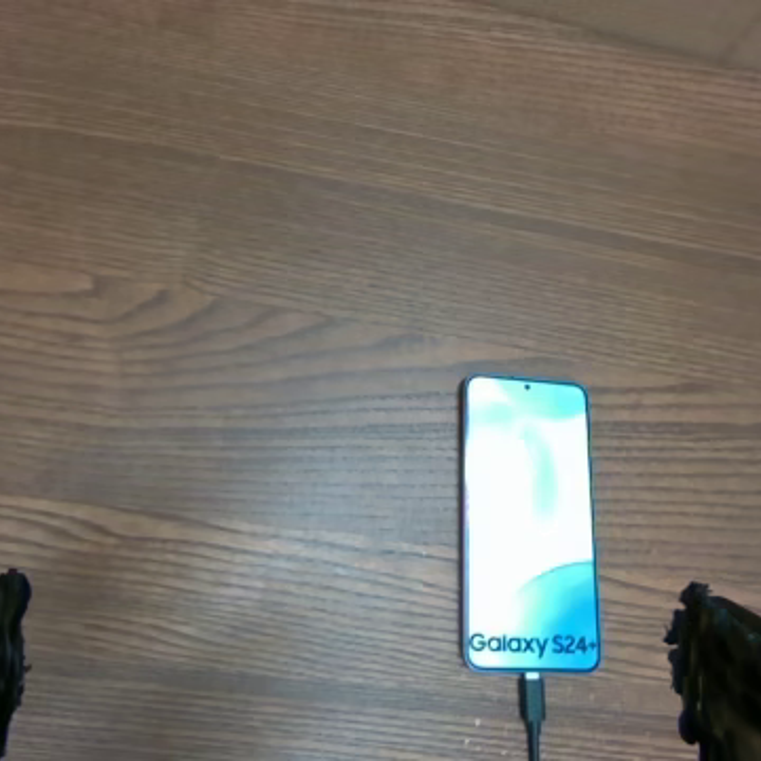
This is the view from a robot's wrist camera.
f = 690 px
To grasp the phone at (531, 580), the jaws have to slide right.
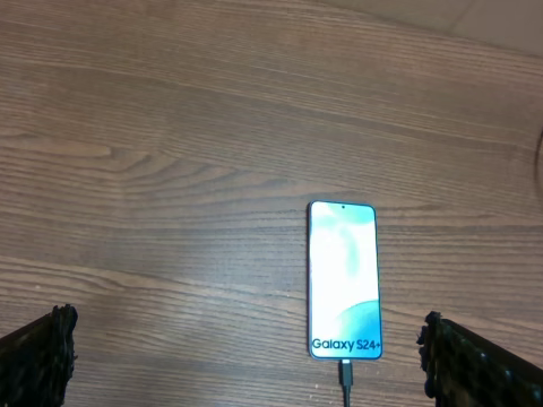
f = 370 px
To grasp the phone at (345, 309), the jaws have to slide right.
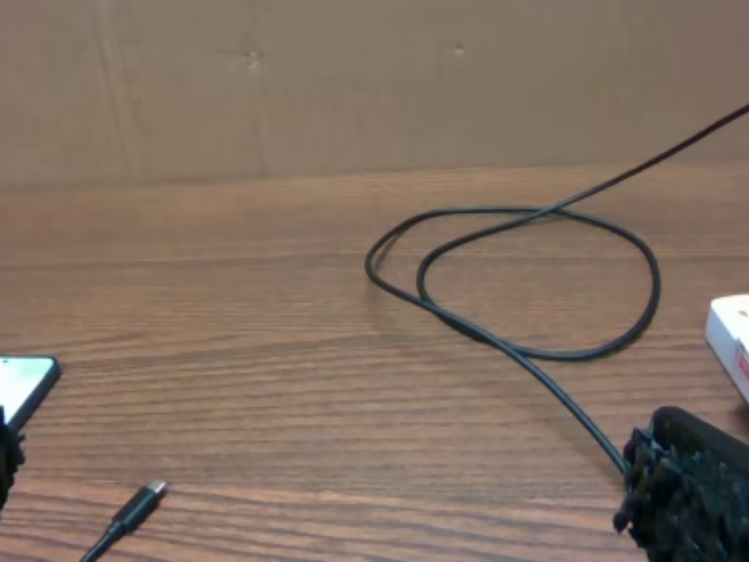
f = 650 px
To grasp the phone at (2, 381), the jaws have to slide left.
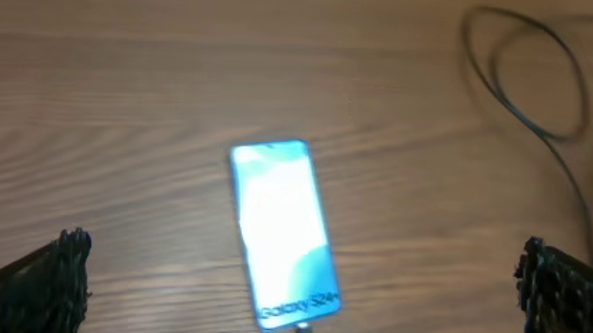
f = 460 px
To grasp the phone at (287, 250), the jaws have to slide left.
